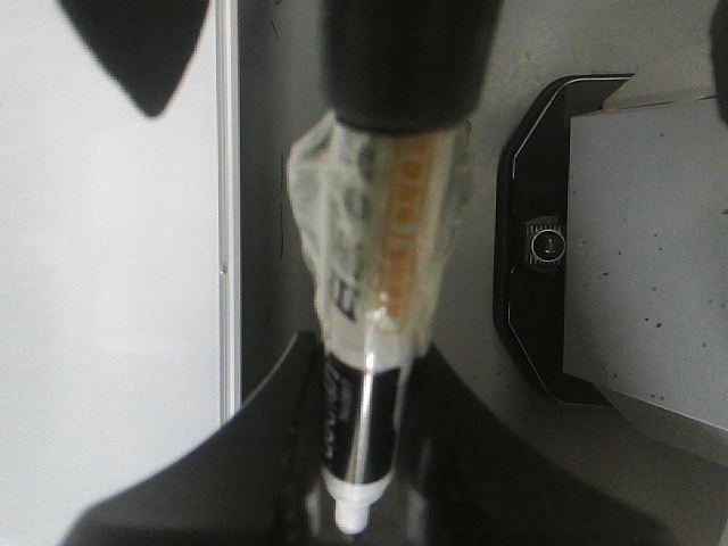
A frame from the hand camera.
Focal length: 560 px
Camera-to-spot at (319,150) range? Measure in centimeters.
7
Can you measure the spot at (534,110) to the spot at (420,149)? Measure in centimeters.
93
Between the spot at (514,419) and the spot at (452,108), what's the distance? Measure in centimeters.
104
